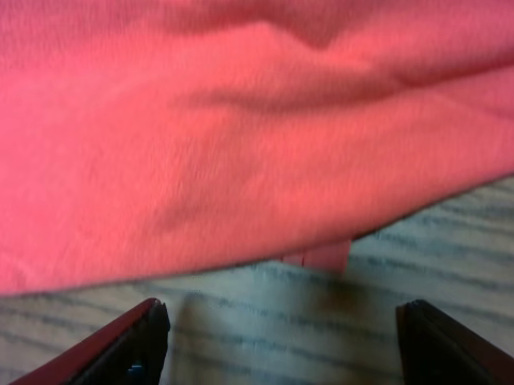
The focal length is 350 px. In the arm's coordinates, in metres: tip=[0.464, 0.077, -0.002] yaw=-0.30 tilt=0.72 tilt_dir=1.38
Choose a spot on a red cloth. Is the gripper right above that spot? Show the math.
Red cloth: pixel (475, 85)
Where the gripper would land: (286, 316)
Gap right in the picture: about 0.059 m
Gap up in the picture: about 0.070 m
Picture right, in the arm's axes = (cos(yaw), sin(yaw)) = (cos(-0.30), sin(-0.30)) = (0.955, -0.296)
Picture up, in the arm's axes = (-sin(yaw), cos(yaw)) = (0.296, 0.955)
Move = gap right * picture right + gap up * picture up = 0.059 * (0.955, -0.296) + 0.070 * (0.296, 0.955) = (0.077, 0.049) m
New position = tip + move = (0.464, 0.077) + (0.077, 0.049) = (0.541, 0.126) m
Distance to move = sqrt(0.077^2 + 0.049^2) = 0.091 m
Lined up (within 0.02 m)? 0.091 >= 0.02, so no
